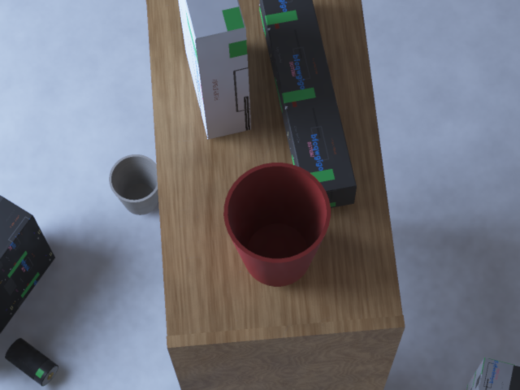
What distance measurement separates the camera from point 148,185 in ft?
5.648

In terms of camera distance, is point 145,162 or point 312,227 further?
point 145,162

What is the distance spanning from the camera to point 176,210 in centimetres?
103.3

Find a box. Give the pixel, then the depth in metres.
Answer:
(308, 96), 1.025 metres

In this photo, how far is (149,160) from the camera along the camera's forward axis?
65.29 inches

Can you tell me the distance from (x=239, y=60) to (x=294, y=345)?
23.8cm

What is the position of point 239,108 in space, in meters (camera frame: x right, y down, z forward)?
(-0.016, -0.069, 1.014)

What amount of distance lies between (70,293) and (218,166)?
679 mm

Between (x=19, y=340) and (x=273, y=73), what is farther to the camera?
(x=19, y=340)

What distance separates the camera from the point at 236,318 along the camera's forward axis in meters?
1.000

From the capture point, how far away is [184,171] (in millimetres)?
1045

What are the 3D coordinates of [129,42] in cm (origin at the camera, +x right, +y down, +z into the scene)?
(-18.5, -21.6, 180.5)

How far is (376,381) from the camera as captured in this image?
1167 mm

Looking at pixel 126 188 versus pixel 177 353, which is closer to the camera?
pixel 177 353

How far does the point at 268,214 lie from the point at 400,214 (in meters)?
0.722

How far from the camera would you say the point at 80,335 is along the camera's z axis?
165.2 cm

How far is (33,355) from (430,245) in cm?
53.5

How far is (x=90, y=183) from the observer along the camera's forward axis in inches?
68.05
